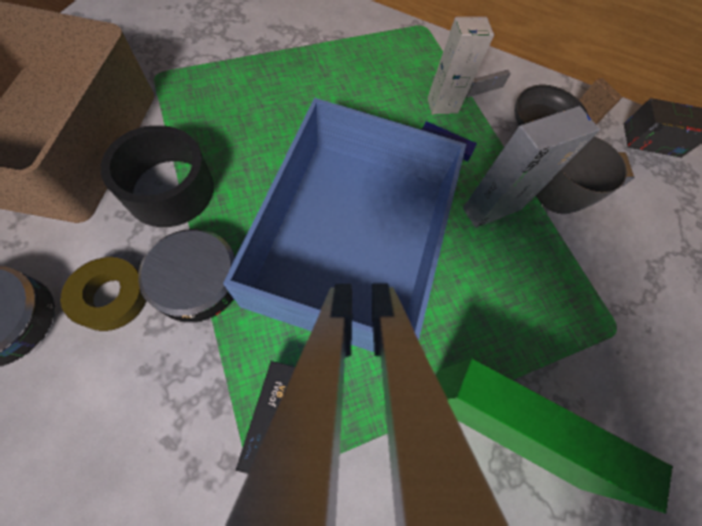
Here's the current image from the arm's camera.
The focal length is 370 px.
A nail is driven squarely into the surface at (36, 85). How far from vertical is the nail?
0 degrees.

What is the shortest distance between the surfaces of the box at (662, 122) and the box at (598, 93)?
4.3 centimeters.

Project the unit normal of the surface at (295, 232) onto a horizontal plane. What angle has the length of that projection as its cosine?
90 degrees.

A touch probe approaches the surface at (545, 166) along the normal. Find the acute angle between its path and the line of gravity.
90 degrees.

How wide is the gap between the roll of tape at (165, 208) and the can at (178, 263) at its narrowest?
2.5 centimeters.

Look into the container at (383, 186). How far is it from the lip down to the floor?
6.6 centimeters.

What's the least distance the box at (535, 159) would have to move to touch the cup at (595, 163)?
1.8 centimeters.

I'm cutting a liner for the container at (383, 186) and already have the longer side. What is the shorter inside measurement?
15.2 centimeters.

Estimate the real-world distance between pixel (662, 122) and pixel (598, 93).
8.1 centimeters.

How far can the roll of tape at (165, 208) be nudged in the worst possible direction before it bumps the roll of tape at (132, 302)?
4.6 centimeters.

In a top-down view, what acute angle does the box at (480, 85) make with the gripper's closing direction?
23 degrees.

